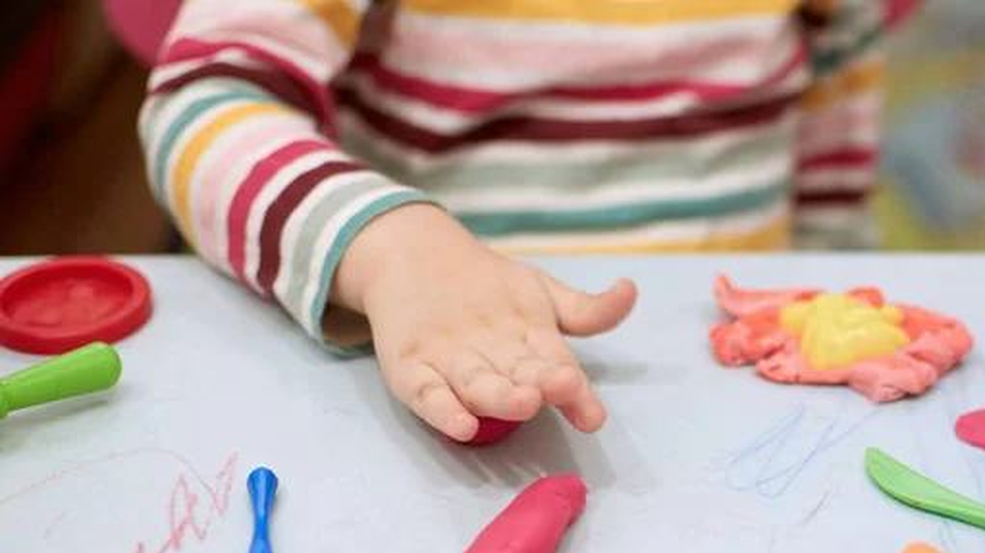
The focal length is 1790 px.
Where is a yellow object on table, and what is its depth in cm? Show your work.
Pixel: (843, 330)
Opposite edges: (779, 322), (910, 340)
Span in pixels = sqrt((910 - 779)**2 + (340 - 322)**2) = 132 px
Actual span ~ 4.2 cm
Distance from the camera = focal length * actual span / span in pixels = 1790 * 4.2 / 132 = 57.0 cm
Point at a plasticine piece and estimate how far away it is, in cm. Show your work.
Pixel: (860, 374)
Opposite edges: (712, 328), (962, 357)
Span in pixels = sqrt((962 - 712)**2 + (357 - 328)**2) = 252 px
Actual span ~ 8.1 cm
Distance from the camera = focal length * actual span / span in pixels = 1790 * 8.1 / 252 = 57.5 cm
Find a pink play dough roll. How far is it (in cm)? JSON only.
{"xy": [509, 552], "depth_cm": 47.5}
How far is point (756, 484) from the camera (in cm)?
51.9
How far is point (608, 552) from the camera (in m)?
0.492
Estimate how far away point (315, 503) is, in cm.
50.5
